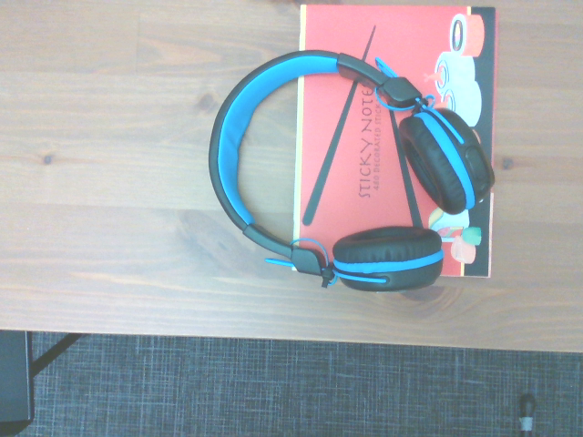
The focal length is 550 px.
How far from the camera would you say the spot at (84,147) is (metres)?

0.385

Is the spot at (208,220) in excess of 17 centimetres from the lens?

yep

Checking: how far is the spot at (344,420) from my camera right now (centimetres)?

108.3

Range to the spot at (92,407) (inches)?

43.1

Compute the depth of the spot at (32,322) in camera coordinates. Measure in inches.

14.9

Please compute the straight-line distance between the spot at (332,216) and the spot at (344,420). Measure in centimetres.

81.8

